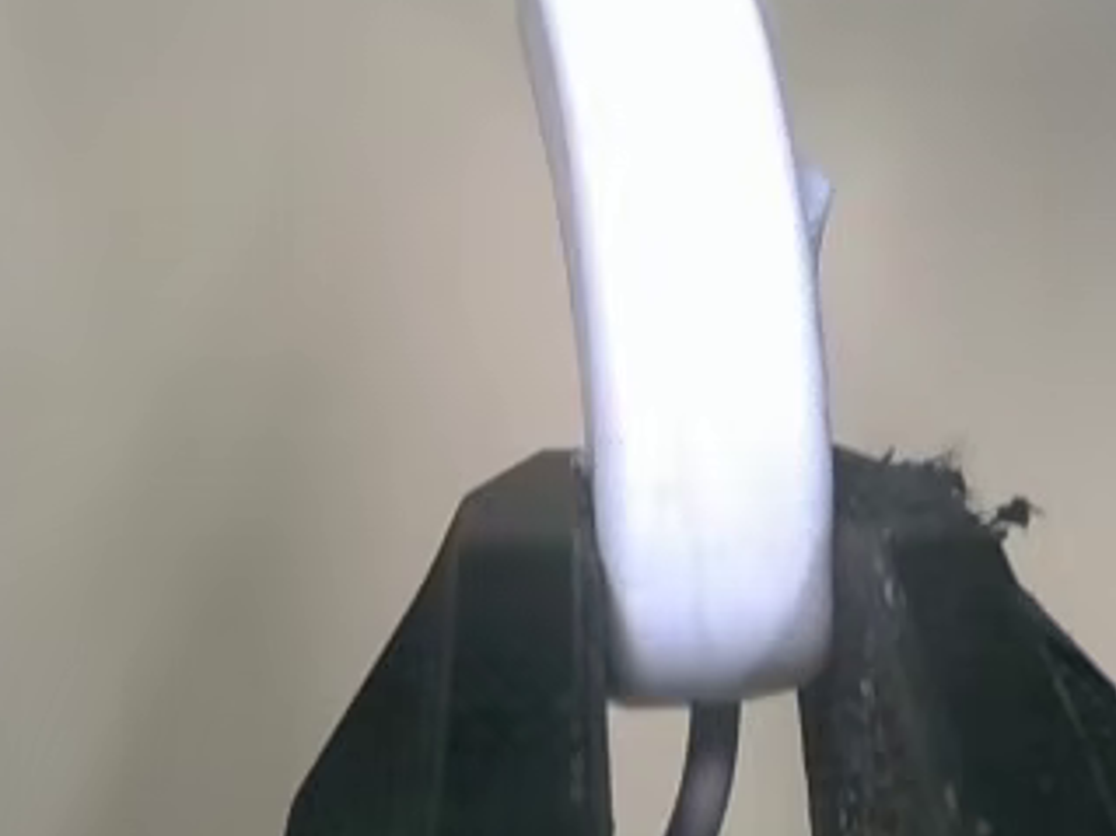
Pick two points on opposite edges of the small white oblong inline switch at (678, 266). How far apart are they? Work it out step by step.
Real span ≈ 1.5 cm
Edges: (571, 281), (810, 248)
Span in the image = √((810 − 571)² + (281 − 248)²) = 241 px
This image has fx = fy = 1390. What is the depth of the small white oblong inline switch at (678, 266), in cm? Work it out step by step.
Depth = focal length × real span ÷ span in the image = 1390 × 1.5 ÷ 241 = 8.7 cm
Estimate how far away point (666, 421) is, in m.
0.080
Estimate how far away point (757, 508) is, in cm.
7.8
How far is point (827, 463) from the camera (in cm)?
8.0
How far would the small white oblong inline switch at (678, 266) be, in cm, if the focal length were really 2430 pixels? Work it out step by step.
Depth = focal length × real span ÷ span in the image = 2430 × 1.5 ÷ 241 = 15.1 cm
